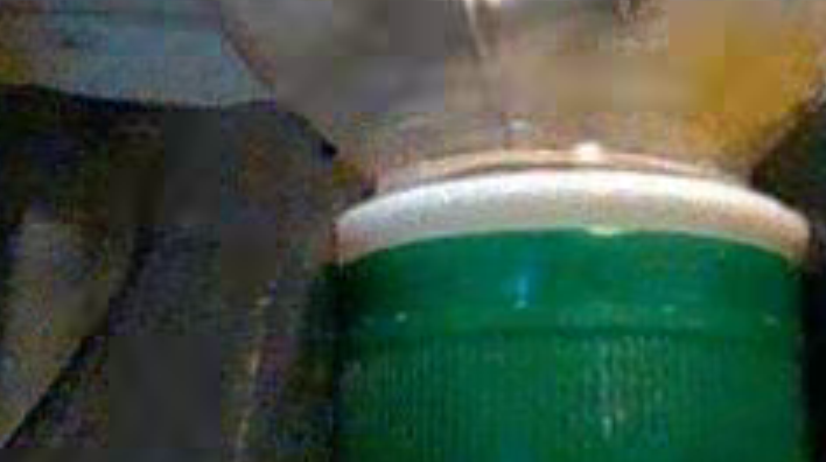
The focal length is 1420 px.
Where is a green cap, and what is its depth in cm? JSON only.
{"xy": [565, 404], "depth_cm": 7.2}
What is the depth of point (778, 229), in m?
0.079
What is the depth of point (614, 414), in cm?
7.2
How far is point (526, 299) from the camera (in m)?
0.074
